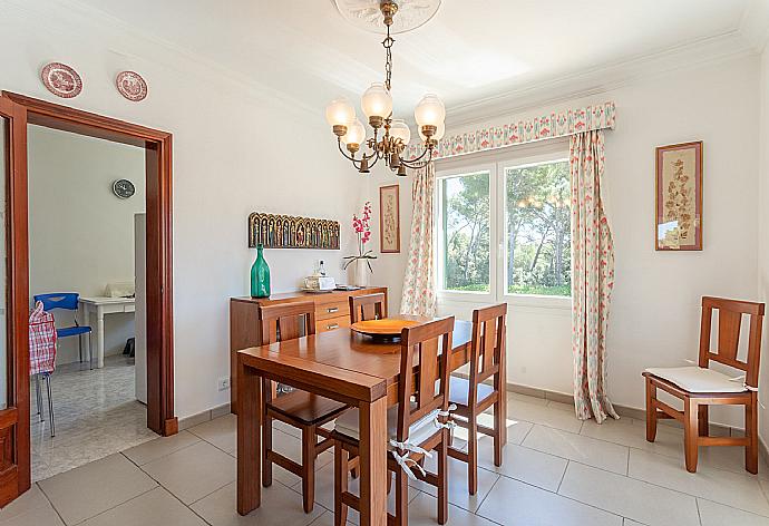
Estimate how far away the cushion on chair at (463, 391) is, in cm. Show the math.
Endpoints: (450, 380), (495, 391)
Physical size ≈ 27.8 cm
Size in the image = √((495 − 450)² + (391 − 380)²) = 46 px
Focal length ≈ 400 px
Depth = focal length × physical size / size in the image = 400 × 27.8 / 46 = 241.7 cm
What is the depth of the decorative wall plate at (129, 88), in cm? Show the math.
Endpoints: (115, 86), (148, 86)
Physical size ≈ 21.4 cm
Size in the image = 148 − 115 = 33 px
Depth = focal length × physical size / size in the image = 400 × 21.4 / 33 = 259.4 cm
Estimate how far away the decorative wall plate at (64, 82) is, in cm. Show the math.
Endpoints: (41, 79), (82, 79)
Physical size ≈ 23.8 cm
Size in the image = 82 − 41 = 41 px
Depth = focal length × physical size / size in the image = 400 × 23.8 / 41 = 232.2 cm
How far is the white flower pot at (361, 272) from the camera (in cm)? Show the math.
Endpoints: (360, 259), (360, 287)
Physical size ≈ 31.6 cm
Size in the image = 287 − 259 = 28 px
Depth = focal length × physical size / size in the image = 400 × 31.6 / 28 = 451.4 cm
